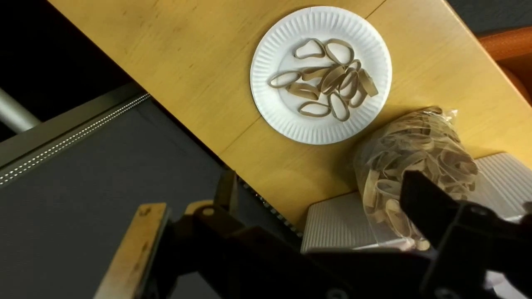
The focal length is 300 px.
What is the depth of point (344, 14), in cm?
45.8
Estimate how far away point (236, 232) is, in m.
0.10
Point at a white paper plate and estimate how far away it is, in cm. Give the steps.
Position in the image: (324, 23)
Opposite edges: (264, 119), (376, 31)
Span in the image = √((376 - 264)² + (119 - 31)²) = 142 px
Real span ≈ 23.1 cm
Distance from the camera = focal length × real span / span in the image = 300 × 23.1 / 142 = 48.8 cm
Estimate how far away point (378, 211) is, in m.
0.41
